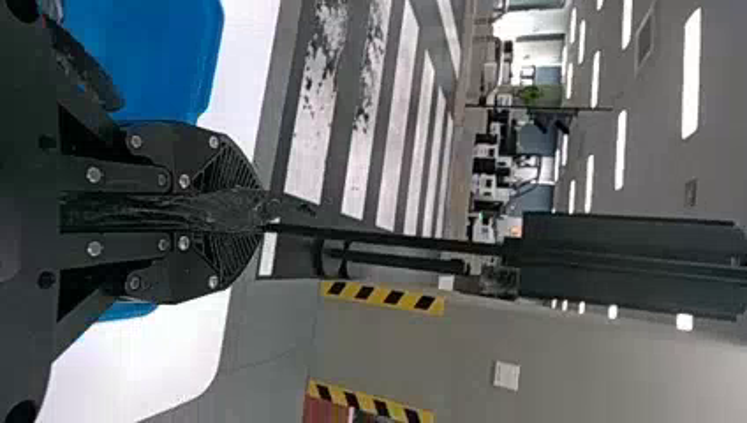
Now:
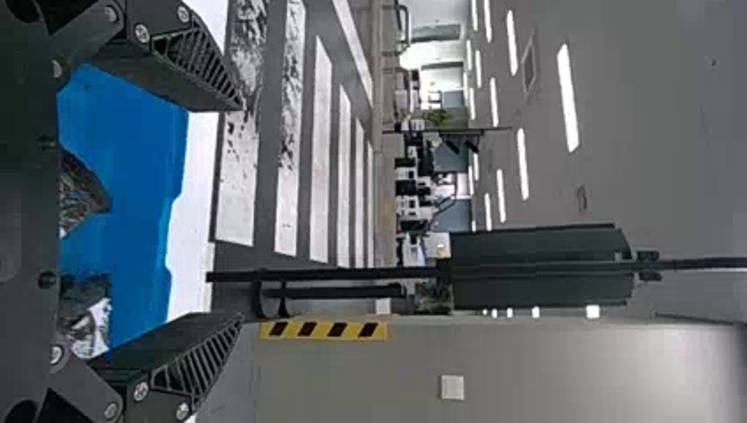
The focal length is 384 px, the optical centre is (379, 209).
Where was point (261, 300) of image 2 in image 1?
[322, 258]
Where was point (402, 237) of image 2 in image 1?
[474, 216]
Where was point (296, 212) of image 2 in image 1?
[367, 176]
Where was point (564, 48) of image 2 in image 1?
[696, 16]
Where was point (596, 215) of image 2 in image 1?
[706, 214]
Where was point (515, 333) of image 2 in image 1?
[585, 332]
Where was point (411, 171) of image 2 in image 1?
[491, 149]
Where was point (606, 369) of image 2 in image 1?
[695, 390]
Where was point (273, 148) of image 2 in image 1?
[350, 109]
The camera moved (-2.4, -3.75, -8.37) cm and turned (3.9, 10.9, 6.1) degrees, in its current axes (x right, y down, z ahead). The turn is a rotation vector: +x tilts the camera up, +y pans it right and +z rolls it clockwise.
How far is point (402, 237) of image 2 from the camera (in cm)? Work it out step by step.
Match in image 1: (474, 216)
Lens distortion: small
Corrected for the turn = (474, 216) rotated by (-3.9, -10.9, -6.1) degrees = (401, 236)
Disparity in x = 401 − 402 = -1 px, too small to triangulate
Depth ≈ 966.5 cm
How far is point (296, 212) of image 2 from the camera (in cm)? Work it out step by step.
Match in image 1: (367, 176)
Lens distortion: small
Corrected for the turn = (367, 176) rotated by (-3.9, -10.9, -6.1) degrees = (291, 207)
Disparity in x = 291 − 296 = -5 px, too small to triangulate
Depth ≈ 310.4 cm
